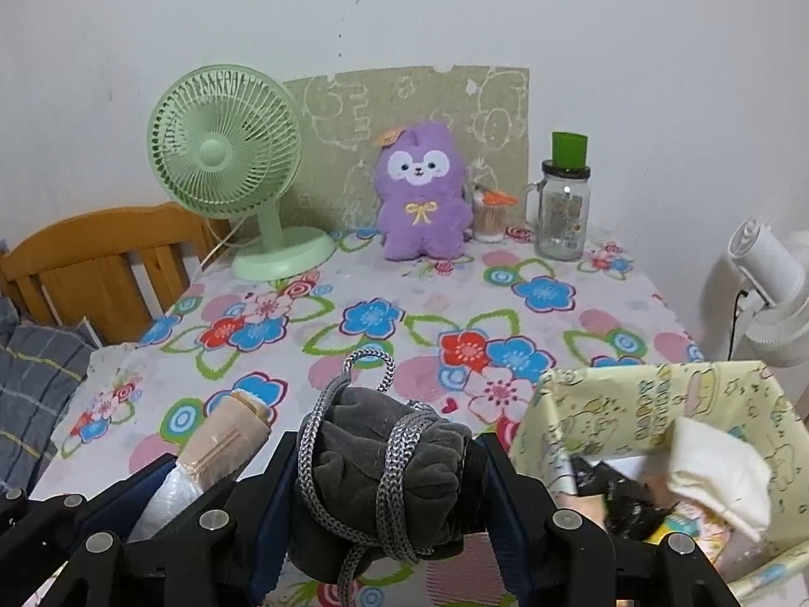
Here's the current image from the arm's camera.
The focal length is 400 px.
**Depth from the camera, the yellow cartoon-print fabric box at (x=607, y=413) as reference: is the green desk fan farther or closer?
A. farther
B. closer**
A

**Keeping the purple plush toy where it is, which way must the yellow cartoon-print fabric box at (x=607, y=413) be moved to reach it, right or left?
A. right
B. left**
B

**Is the purple plush toy narrow enough for fingers limited to a 6 cm opening?
A. Yes
B. No**
B

**in the image, relative to the yellow cartoon-print fabric box at (x=607, y=413), is the green desk fan left or right?
A. left
B. right**
A

**If the yellow cartoon-print fabric box at (x=607, y=413) were pushed to the purple plush toy, would it move closer to the viewer or farther from the viewer?
A. farther
B. closer**
A

**Is the green desk fan down or up from the yellow cartoon-print fabric box at (x=607, y=413) as it appears in the image?
A. up
B. down**
A

**To reach the purple plush toy, which vertical direction in the picture must the yellow cartoon-print fabric box at (x=607, y=413) travel?
A. down
B. up**
B

